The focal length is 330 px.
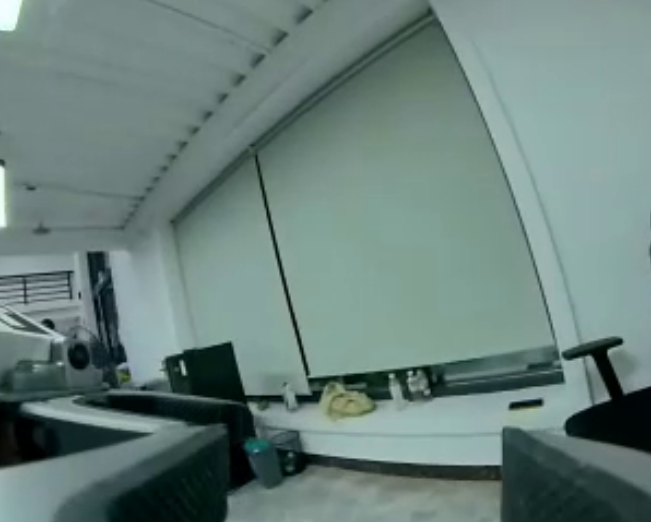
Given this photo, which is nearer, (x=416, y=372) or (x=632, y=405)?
(x=632, y=405)

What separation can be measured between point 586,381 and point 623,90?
46.54 inches

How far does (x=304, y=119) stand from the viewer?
91.72 inches

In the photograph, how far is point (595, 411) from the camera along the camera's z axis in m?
0.860

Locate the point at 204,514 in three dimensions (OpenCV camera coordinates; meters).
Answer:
(-0.032, 0.064, 0.070)

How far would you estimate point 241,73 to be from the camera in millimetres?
2293

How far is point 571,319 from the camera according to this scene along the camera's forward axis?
1109 mm

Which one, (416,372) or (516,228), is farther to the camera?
(416,372)

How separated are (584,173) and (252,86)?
2210mm

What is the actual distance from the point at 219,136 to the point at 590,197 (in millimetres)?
2571

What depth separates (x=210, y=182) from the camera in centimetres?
319.0

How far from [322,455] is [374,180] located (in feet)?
6.062

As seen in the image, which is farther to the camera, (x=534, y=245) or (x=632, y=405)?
(x=534, y=245)

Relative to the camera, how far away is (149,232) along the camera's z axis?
12.730 feet

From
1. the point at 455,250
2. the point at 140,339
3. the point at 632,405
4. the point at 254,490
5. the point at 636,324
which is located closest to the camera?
the point at 632,405

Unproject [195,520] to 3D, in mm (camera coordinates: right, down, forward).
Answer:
(-34, 63, 67)

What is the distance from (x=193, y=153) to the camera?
289.5 centimetres

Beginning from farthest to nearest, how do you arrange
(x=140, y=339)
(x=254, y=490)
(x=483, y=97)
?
(x=140, y=339), (x=254, y=490), (x=483, y=97)

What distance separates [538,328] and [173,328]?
345.7cm

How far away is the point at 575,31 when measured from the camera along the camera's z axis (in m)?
1.019

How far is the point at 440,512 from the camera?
1217 millimetres

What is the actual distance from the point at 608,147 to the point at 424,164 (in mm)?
915

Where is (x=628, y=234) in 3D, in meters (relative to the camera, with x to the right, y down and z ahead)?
(1.130, -0.111, 0.959)
